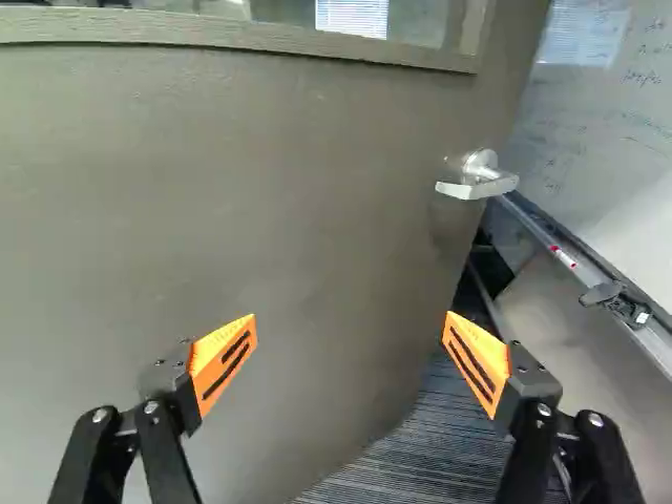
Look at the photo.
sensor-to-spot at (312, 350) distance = 50.2 cm.
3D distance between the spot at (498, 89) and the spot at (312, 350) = 56.6 cm.
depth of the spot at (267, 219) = 32.1 cm.
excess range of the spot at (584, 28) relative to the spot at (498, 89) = 48.5 cm.
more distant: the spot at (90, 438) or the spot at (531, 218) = The spot at (531, 218).
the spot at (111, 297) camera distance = 27.1 cm.
